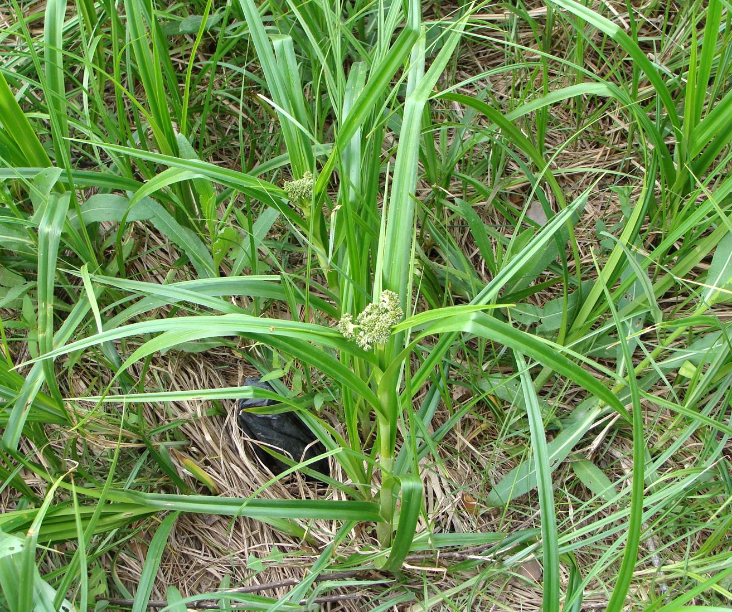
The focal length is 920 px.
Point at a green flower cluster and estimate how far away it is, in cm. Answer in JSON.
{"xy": [373, 321], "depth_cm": 59.1}
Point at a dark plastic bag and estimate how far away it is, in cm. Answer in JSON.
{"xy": [278, 433], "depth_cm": 79.6}
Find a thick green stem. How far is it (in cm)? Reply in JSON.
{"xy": [385, 485], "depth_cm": 69.2}
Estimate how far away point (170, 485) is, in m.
0.803
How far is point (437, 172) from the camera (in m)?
0.867
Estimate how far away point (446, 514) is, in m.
0.775
